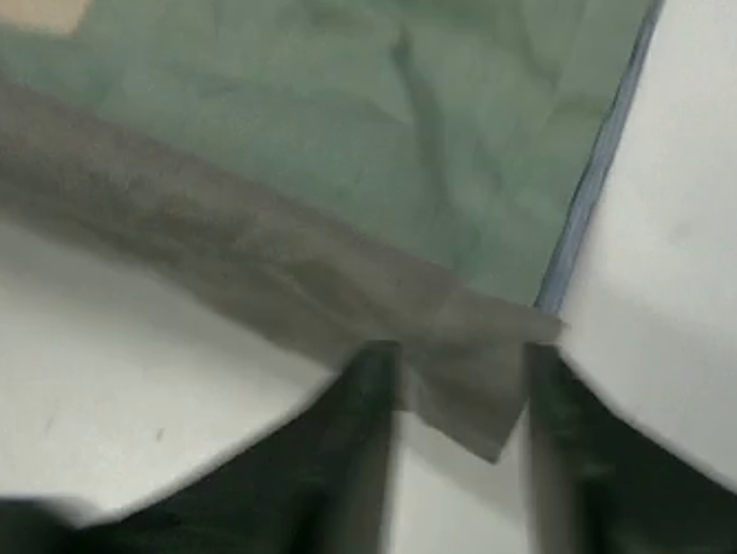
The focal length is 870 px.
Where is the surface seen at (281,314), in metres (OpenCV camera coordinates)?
(-0.029, 0.012, 0.301)

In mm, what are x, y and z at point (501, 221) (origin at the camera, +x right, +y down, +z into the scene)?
(47, -19, 301)

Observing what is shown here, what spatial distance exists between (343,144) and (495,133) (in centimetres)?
5.5

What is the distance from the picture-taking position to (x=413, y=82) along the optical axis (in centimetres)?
31.5

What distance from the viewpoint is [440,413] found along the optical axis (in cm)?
28.6

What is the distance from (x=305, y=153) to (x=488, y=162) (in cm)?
6.5

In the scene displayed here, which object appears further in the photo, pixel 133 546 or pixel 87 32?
pixel 87 32

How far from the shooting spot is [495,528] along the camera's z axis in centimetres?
28.4

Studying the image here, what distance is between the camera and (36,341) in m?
0.321

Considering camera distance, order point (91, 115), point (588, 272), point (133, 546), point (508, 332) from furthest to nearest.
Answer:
1. point (91, 115)
2. point (588, 272)
3. point (508, 332)
4. point (133, 546)

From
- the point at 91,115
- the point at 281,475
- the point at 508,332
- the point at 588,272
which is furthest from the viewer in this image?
the point at 91,115

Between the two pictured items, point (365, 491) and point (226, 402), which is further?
point (226, 402)

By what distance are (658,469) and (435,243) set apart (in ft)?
0.708

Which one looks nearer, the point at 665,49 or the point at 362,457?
the point at 362,457

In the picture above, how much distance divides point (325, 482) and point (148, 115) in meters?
0.262

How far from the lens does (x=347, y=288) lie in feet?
0.928

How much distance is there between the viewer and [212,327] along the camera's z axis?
312 millimetres

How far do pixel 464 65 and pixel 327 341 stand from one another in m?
0.112

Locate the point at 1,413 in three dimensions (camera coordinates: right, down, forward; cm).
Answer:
(-12.6, 4.7, 31.7)

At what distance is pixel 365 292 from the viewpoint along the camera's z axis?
280mm

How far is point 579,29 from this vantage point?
31.2cm

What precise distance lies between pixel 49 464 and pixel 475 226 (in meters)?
0.167

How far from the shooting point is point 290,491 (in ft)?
0.279
